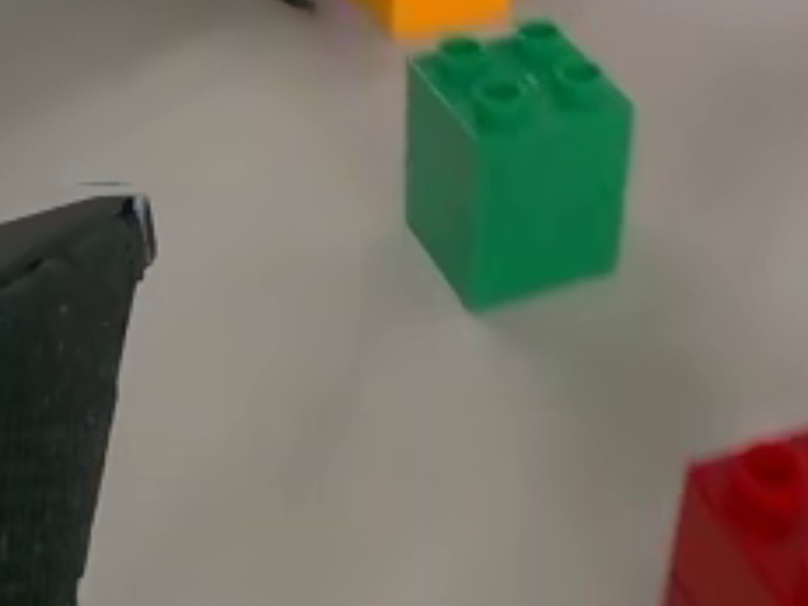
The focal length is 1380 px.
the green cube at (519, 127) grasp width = 4.2 centimetres.
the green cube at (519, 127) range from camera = 24.0 centimetres.
